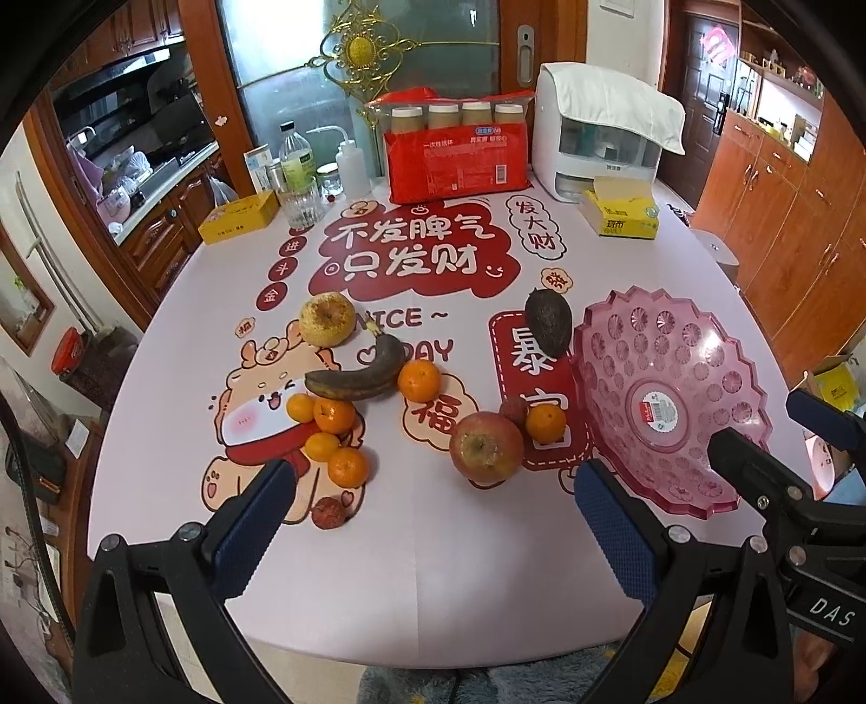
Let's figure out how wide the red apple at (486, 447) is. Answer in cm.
I'd put it at 6.6 centimetres.
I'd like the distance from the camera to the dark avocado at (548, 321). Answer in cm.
The depth is 35.3 centimetres.
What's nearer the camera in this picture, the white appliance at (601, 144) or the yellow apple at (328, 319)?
The yellow apple is nearer the lens.
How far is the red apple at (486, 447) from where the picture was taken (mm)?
272 millimetres or so.
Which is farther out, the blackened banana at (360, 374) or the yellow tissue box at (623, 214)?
That's the yellow tissue box.
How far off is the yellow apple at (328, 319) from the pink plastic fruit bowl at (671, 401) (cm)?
The distance is about 42.5 centimetres.
